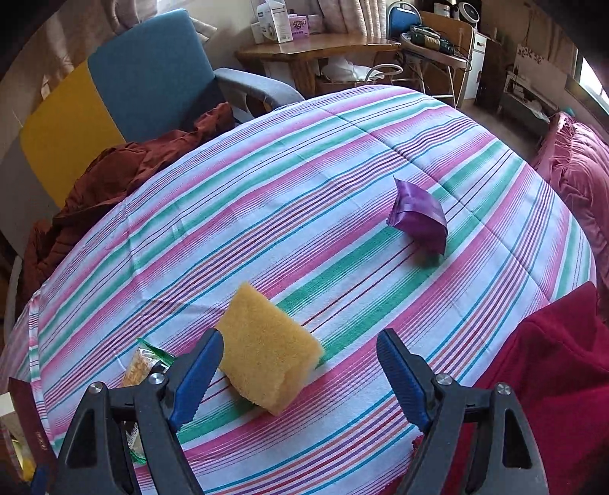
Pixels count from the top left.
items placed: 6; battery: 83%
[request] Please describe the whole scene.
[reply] A gripper is held over a surface covered with striped cloth, with a few small items lying on it. Around it are a chair, dark red fabric and a cluttered room with furniture in the background.
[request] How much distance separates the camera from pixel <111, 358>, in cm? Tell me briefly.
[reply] Pixel <111, 358> sits about 16.9 cm away.
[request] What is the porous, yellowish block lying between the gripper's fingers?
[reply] It is a sponge.
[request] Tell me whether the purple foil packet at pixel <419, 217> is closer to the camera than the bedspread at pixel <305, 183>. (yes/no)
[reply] yes
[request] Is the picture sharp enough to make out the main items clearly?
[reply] Yes, the main items are in clear focus, though the corners are somewhat dark.
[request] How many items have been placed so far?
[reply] 6 items have been placed.
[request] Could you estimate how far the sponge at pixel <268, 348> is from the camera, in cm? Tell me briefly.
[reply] Estimated at 12.7 cm.
